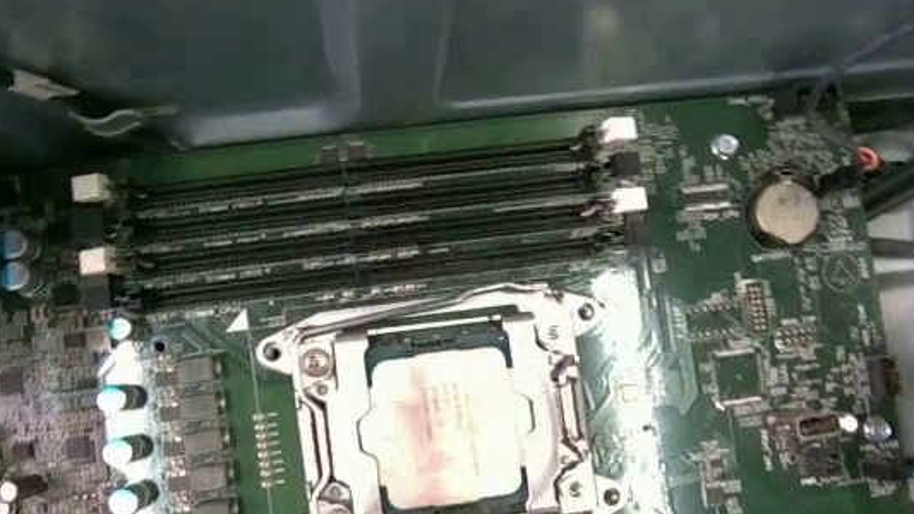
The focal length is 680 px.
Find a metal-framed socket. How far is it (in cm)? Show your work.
Pixel: (314, 425)
Edges: (302, 447), (585, 404)
Apparent size = sqrt((585 - 302)^2 + (447 - 404)^2) = 286 px
Physical size ≈ 8.4 cm
Depth = focal length * physical size / apparent size = 680 * 8.4 / 286 = 20.0 cm
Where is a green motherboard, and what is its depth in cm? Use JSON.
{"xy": [741, 374], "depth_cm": 21.2}
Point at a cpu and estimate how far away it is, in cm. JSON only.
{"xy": [441, 432], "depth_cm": 19.6}
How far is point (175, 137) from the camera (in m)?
0.200
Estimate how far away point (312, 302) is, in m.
0.203
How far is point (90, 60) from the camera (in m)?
0.154
